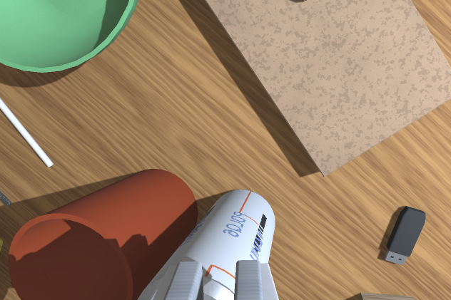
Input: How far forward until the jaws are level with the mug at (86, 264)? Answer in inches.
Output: 4.2 in.
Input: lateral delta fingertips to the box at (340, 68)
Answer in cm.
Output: Right by 7.0 cm.
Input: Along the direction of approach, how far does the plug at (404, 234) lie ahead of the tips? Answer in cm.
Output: 12.4 cm.
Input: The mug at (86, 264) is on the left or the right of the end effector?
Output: Left.
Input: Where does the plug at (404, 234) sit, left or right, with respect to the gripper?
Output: Right.
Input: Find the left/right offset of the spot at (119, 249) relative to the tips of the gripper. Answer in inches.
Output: Left by 2.2 in.
